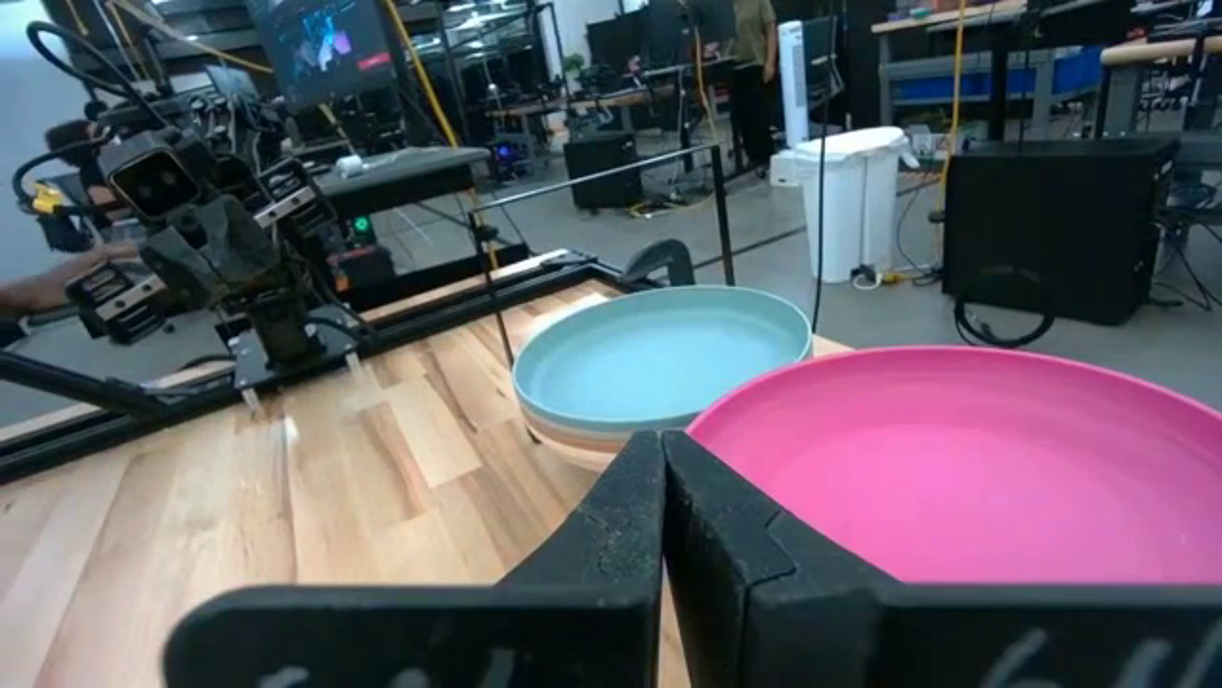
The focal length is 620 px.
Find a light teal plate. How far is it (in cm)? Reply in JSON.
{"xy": [631, 365], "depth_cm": 44.3}
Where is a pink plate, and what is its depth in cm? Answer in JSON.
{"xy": [990, 467], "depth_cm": 26.5}
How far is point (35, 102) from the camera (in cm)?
387.3
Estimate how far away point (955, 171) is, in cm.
223.2
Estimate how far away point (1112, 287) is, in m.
2.064
